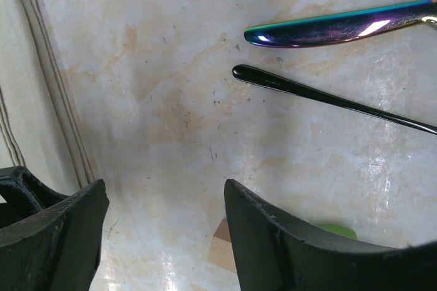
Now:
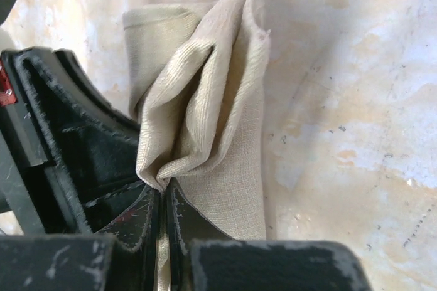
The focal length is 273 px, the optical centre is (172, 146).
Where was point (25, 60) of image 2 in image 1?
moved
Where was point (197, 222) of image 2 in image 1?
on the gripper
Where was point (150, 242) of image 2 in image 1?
on the gripper
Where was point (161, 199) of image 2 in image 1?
on the gripper
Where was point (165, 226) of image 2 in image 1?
on the gripper
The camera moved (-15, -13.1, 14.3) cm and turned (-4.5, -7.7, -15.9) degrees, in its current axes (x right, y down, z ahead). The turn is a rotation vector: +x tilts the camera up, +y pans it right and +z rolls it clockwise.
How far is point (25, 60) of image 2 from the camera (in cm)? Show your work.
Match in image 1: it moved, so can't triangulate
Estimated depth ≈ 11.2 cm
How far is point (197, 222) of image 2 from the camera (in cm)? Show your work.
Match in image 1: it moves with the camera, so can't triangulate
Estimated depth ≈ 8.7 cm
